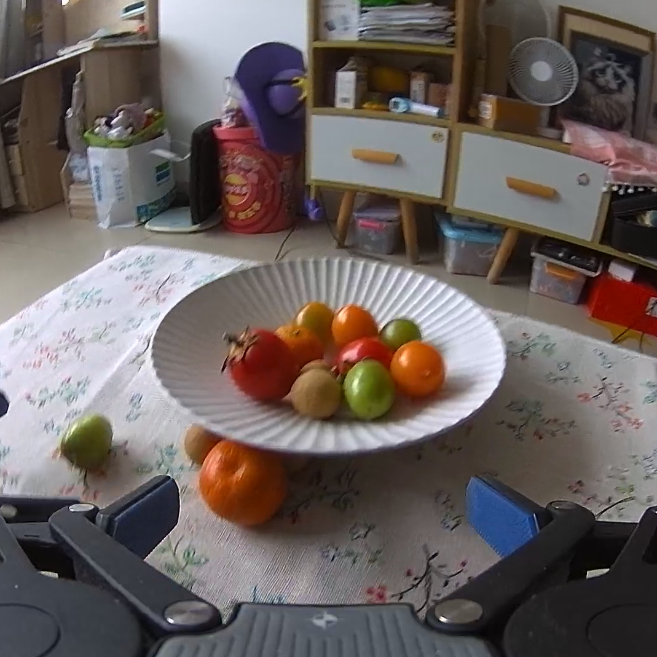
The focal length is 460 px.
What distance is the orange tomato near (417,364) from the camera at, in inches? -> 9 in.
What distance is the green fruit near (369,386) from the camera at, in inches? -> 9 in.
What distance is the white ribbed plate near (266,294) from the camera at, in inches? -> 13 in.
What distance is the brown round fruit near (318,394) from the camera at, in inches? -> 9 in.
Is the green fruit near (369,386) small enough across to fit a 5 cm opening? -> Yes.
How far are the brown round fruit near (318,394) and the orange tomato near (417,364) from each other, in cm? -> 5 cm.
